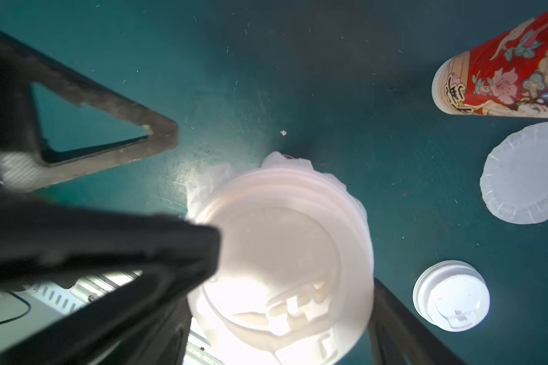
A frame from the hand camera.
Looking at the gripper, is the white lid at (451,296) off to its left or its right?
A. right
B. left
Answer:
A
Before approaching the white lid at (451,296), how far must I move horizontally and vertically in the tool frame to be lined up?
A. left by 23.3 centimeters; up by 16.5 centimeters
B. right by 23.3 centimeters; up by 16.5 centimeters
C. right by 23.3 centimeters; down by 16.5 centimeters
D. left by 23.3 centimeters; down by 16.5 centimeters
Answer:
C
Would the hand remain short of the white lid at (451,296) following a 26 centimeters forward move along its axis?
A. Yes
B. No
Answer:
B
